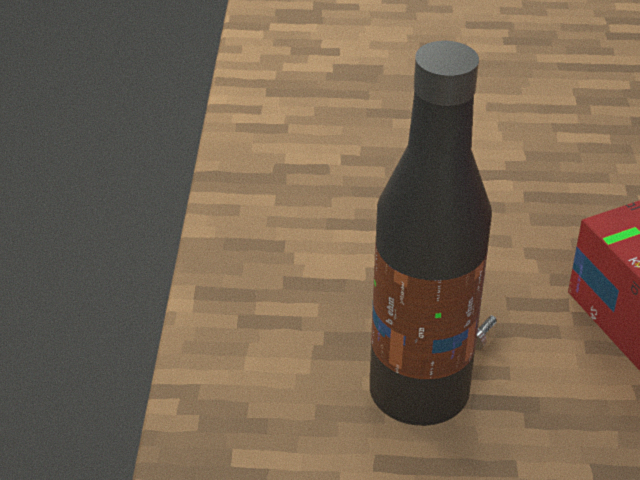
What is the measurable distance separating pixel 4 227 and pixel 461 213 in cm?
164.5

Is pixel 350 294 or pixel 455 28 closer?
pixel 350 294

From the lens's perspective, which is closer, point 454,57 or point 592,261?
point 454,57

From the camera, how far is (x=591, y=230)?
0.742 metres

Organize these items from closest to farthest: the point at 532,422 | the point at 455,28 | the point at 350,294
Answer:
the point at 532,422 → the point at 350,294 → the point at 455,28

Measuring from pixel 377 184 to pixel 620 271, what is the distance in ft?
0.689

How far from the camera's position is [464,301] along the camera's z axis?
64.7 cm

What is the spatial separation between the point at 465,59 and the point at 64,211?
167.6 cm

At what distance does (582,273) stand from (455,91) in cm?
23.7

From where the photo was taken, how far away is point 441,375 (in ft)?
2.229

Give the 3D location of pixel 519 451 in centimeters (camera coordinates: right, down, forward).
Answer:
(11.3, 12.0, 69.2)

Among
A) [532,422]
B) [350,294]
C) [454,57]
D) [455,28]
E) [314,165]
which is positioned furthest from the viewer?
[455,28]

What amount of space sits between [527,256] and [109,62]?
1.844 m

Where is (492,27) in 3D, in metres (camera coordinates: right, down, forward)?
(0.146, -0.180, 1.033)

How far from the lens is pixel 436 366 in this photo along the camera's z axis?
0.673 meters

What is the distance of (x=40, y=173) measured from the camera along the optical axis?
224.9cm

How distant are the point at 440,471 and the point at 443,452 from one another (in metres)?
0.014

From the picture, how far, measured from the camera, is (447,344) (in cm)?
66.4

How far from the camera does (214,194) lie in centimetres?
86.4

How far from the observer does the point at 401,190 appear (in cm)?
61.4

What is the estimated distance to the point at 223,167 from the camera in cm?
88.8

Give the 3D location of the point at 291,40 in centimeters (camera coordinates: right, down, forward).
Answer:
(-2.4, -16.6, 101.7)
